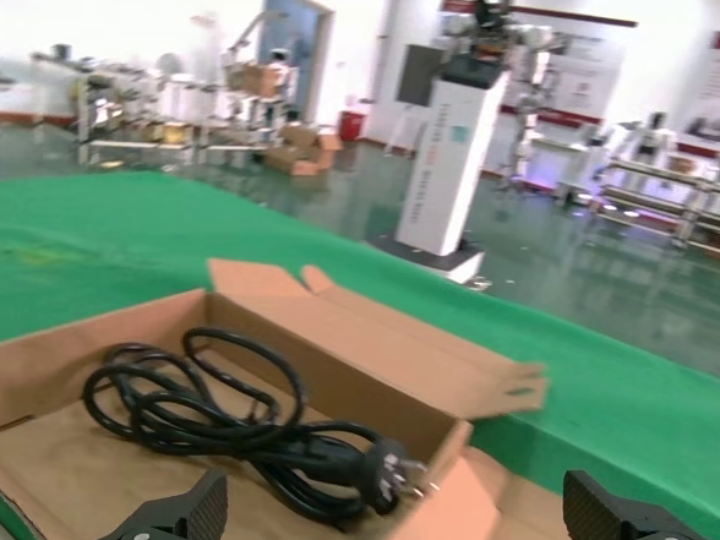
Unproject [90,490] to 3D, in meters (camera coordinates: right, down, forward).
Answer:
(-0.150, 0.123, 0.260)

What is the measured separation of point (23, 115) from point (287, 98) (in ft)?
7.845

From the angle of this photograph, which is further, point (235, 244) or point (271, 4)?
point (271, 4)

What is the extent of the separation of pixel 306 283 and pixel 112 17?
15.820 feet

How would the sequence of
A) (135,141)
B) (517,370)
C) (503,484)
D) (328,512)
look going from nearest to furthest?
(328,512) → (503,484) → (517,370) → (135,141)

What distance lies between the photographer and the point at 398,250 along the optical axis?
96.92 inches

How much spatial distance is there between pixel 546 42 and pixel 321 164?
3036mm

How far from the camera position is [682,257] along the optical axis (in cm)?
468.7

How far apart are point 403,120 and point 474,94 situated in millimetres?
4060

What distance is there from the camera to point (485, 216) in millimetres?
4612

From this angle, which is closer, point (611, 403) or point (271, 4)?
point (611, 403)

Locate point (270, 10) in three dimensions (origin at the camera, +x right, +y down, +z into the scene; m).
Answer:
(-0.970, -2.800, 5.206)

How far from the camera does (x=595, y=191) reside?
217.18 inches

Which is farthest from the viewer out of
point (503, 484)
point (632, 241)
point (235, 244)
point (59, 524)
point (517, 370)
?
point (632, 241)

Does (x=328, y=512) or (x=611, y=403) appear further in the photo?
(x=611, y=403)

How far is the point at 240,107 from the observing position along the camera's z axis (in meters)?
4.999

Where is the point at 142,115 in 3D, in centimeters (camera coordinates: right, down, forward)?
(-199.1, -141.3, 439.9)

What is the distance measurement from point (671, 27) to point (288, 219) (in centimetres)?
601.7

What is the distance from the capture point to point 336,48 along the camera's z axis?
18.807 feet

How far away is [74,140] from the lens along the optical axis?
172.89 inches

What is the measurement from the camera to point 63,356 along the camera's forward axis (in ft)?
1.017

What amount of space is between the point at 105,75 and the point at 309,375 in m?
4.649

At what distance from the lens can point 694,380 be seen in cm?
54.3
